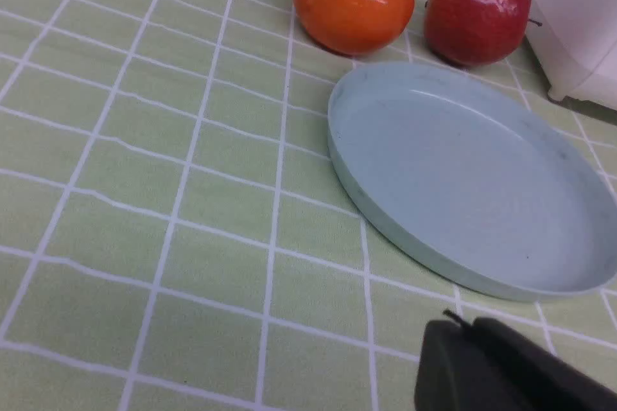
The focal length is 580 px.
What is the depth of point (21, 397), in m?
0.19
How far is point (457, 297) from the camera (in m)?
0.29
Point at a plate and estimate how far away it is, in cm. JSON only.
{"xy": [356, 168], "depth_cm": 32.8}
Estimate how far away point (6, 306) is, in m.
0.21
